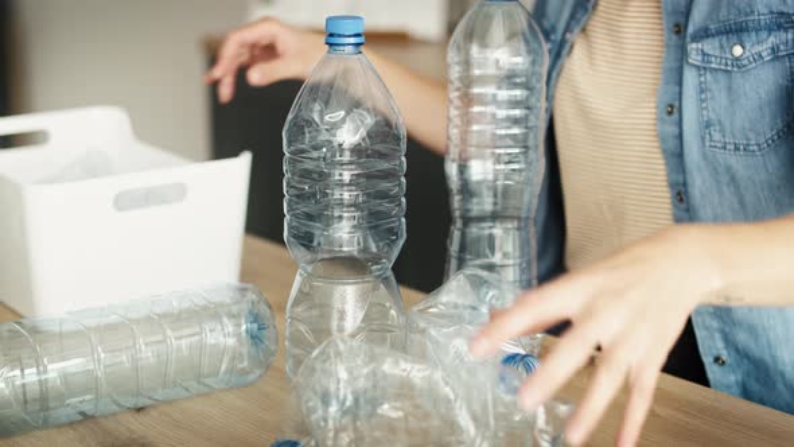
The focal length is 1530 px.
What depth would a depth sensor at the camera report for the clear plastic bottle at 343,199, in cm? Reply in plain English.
Roughly 128 cm from the viewpoint.
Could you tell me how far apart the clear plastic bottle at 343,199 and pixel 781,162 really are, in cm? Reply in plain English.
37 cm or so.
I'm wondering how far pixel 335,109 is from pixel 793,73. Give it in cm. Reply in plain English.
38 cm or so.
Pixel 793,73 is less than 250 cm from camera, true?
Yes
